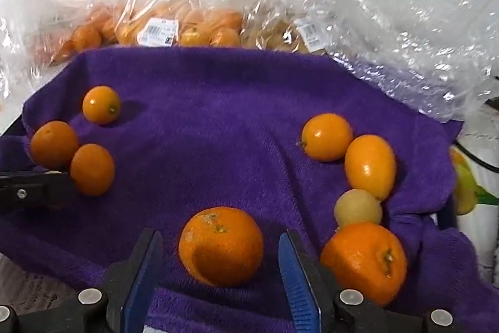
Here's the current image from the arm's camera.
Comparing the towel and the orange, the smaller distance from the camera belongs to the orange.
In reality, the orange is 40 mm wide.
Seen from the camera, the pale fruit lies at a depth of 150 mm.
